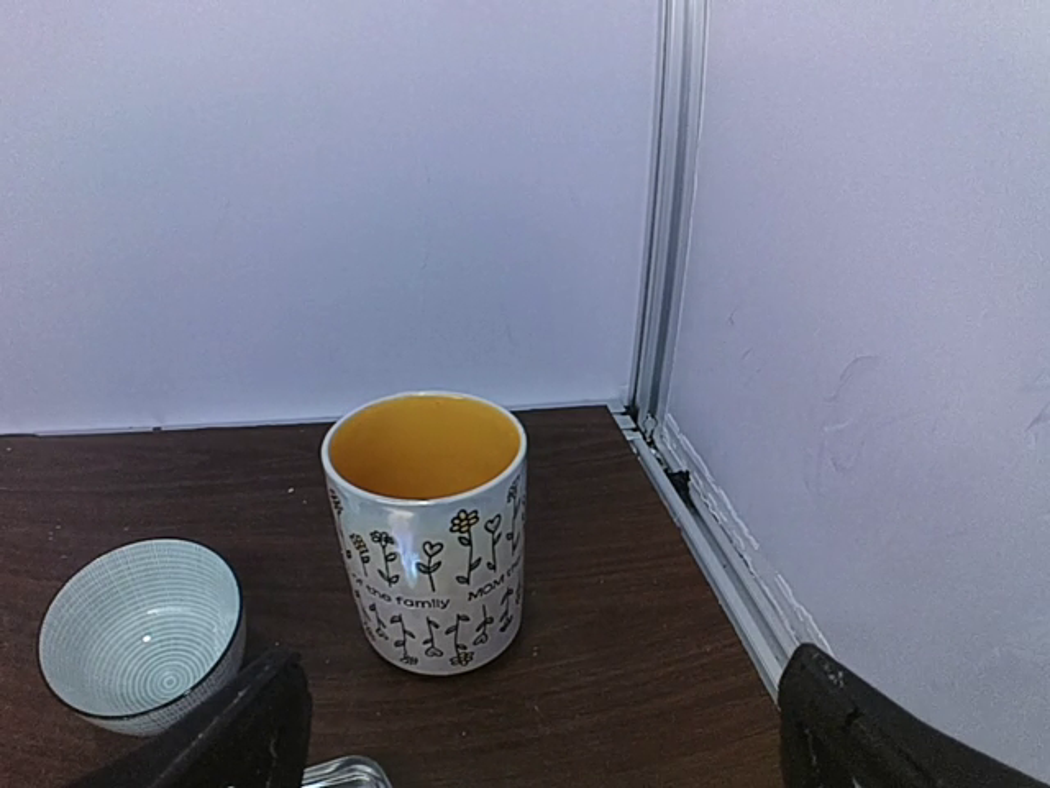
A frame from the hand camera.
Q: If something struck the bowl at pixel column 143, row 631 on its right as seen in the photo, would the bowl at pixel column 143, row 631 move toward the edge or the middle of the frame?
A: the edge
Q: Swinging the camera left or right: which one points it more away from the bowl at pixel column 143, row 631?
A: right
